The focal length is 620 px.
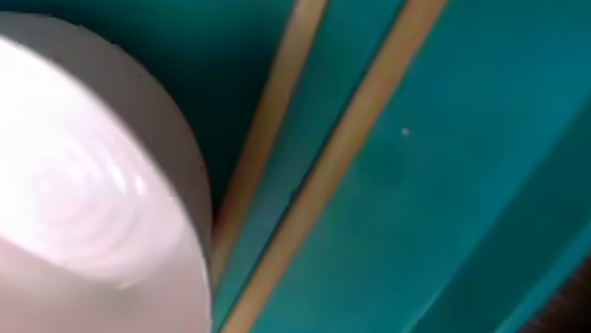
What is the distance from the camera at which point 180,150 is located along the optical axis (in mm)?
137

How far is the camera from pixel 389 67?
147 millimetres

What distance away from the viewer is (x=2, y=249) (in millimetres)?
177

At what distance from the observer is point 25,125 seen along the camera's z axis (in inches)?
6.21

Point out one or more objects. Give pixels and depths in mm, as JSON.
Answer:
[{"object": "chopsticks", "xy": [402, 60], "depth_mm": 146}]

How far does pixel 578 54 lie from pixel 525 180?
1.19 inches

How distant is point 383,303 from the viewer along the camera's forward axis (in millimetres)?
177

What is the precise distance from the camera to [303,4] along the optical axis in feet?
0.472

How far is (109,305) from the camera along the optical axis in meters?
0.174

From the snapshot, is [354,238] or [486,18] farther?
[354,238]

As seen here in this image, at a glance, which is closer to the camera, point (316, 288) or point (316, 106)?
point (316, 106)

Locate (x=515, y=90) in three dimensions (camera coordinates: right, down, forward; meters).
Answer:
(0.047, -0.016, 0.148)

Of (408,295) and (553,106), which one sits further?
(408,295)

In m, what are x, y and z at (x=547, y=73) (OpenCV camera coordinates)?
(0.052, -0.020, 0.145)

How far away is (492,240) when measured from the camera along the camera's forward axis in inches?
6.41

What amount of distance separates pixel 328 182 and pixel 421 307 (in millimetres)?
43

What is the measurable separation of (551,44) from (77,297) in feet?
0.454

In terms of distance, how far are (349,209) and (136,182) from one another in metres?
0.056
